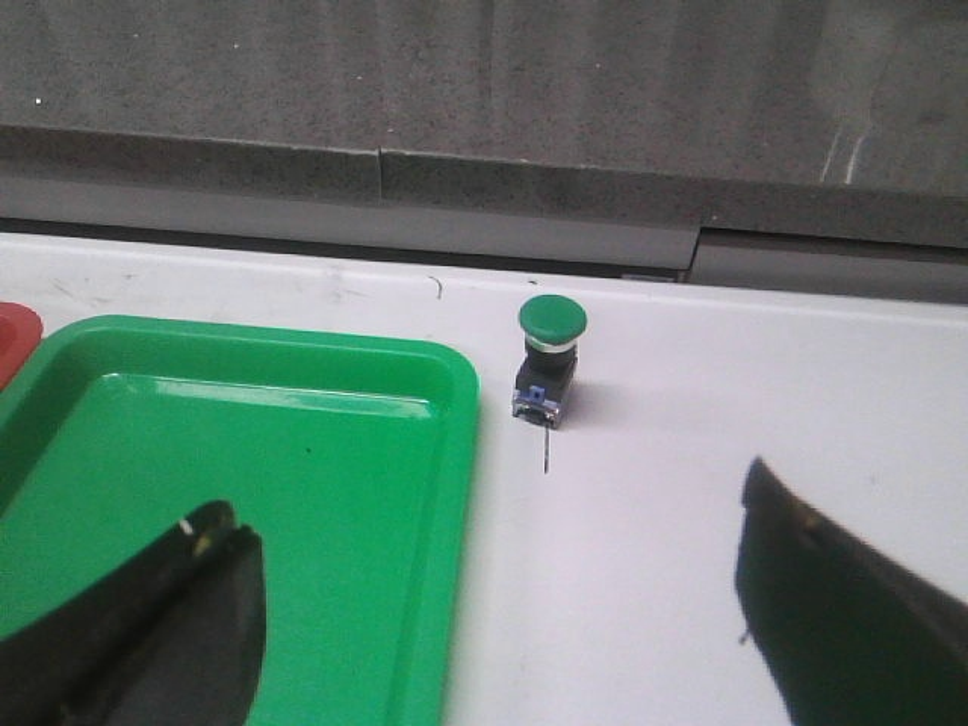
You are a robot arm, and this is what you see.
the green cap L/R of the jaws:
right
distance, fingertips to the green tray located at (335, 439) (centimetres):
33
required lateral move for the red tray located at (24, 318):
left
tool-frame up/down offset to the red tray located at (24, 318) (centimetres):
down by 8
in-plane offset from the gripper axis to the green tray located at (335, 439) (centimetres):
left by 9; down by 13
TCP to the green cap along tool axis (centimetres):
29
